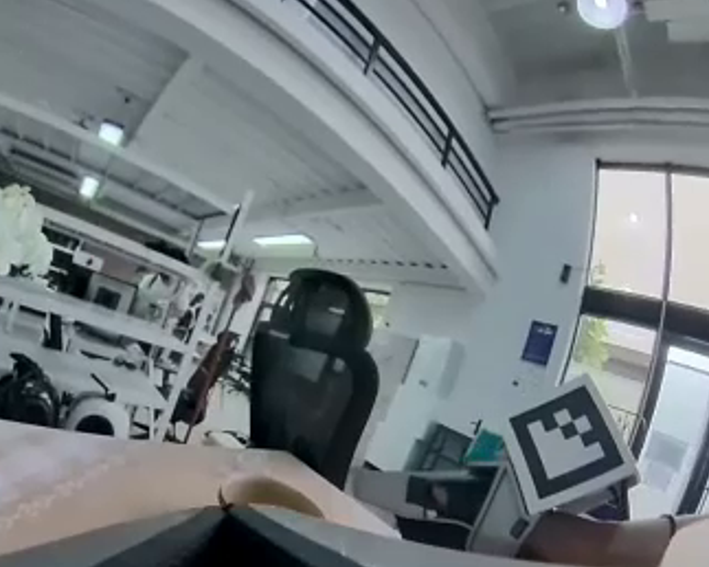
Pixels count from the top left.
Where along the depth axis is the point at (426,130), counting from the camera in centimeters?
Approx. 335 centimetres

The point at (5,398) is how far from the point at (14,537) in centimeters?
Approx. 135 centimetres

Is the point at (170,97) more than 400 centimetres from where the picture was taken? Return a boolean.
False

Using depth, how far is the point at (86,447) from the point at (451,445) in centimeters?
Approx. 403 centimetres

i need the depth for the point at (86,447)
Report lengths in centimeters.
Approx. 28 centimetres

